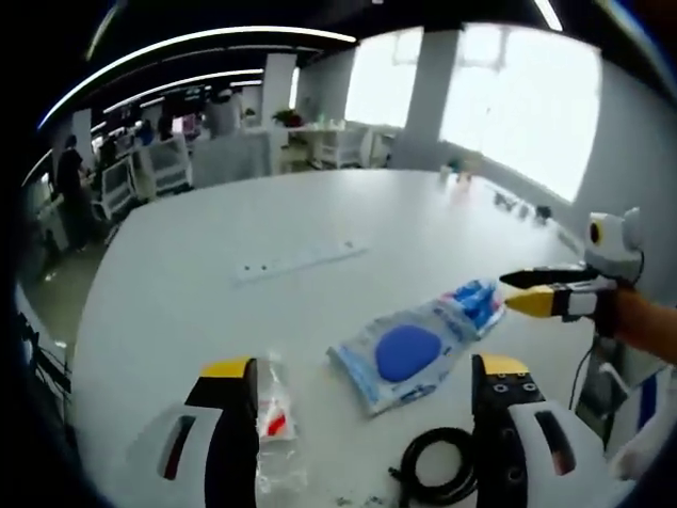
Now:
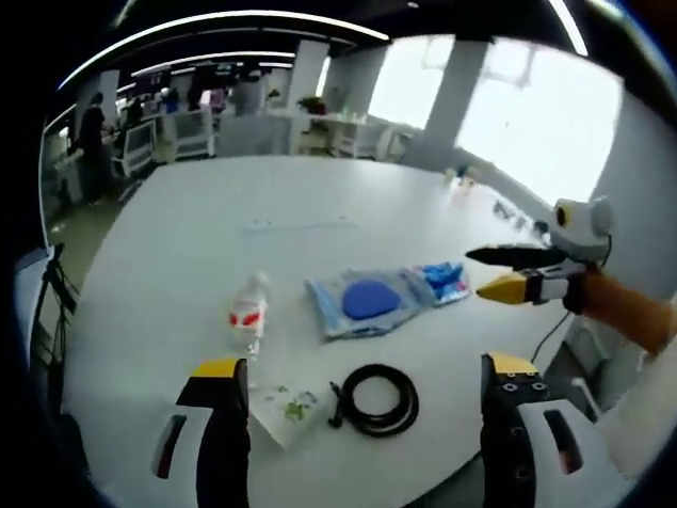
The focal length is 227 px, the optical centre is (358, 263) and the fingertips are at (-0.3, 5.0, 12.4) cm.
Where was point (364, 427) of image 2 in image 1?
[432, 499]
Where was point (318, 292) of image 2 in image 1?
[346, 360]
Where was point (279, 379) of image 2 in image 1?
[335, 488]
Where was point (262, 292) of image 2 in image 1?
[279, 384]
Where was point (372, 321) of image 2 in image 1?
[416, 380]
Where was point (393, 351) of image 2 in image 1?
[445, 408]
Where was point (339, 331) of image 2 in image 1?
[383, 403]
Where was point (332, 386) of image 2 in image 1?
[392, 473]
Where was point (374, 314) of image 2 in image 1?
[416, 369]
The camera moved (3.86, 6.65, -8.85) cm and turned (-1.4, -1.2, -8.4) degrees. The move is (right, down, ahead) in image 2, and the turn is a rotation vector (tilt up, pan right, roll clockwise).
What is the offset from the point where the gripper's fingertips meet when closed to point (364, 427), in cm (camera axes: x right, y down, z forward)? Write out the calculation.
In image 1: (432, 499)
Lens distortion: too large to triangulate
Estimated depth ≈ 23.0 cm
Right of the camera ≈ 0.7 cm
Down from the camera ≈ 20.5 cm
Offset = (right, down, depth) − fingertips = (0.7, 20.5, 23.0) − (-0.3, 5.0, 12.4) = (1.0, 15.5, 10.6) cm
Would closing now pinch that exact spot? no
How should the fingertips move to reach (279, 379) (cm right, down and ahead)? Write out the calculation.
In image 1: (335, 488)
Lens distortion: too large to triangulate
Estimated depth ≈ 26.0 cm
Right of the camera ≈ -10.4 cm
Down from the camera ≈ 15.4 cm
Offset = (right, down, depth) − fingertips = (-10.4, 15.4, 26.0) − (-0.3, 5.0, 12.4) = (-10.1, 10.4, 13.6) cm
Would closing now pinch that exact spot? no
